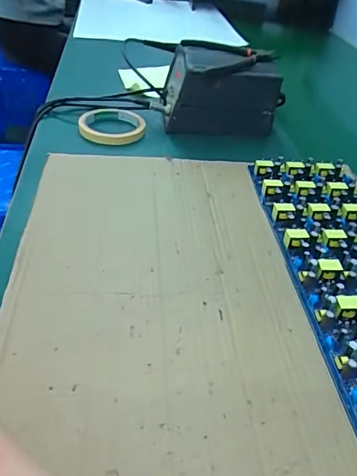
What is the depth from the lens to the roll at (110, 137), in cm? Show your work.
Edges: (77, 127), (145, 127)
Physical span across the line of sight ≈ 10.2 cm
Span in the image = 145 - 77 = 68 px
Focal length ≈ 440 px
Distance from the camera = focal length * physical span / span in the image = 440 * 10.2 / 68 = 66.0 cm
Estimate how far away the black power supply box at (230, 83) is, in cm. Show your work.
Edges: (164, 87), (281, 87)
Physical span across the line of sight ≈ 18.1 cm
Span in the image = 281 - 164 = 117 px
Distance from the camera = focal length * physical span / span in the image = 440 * 18.1 / 117 = 68.1 cm
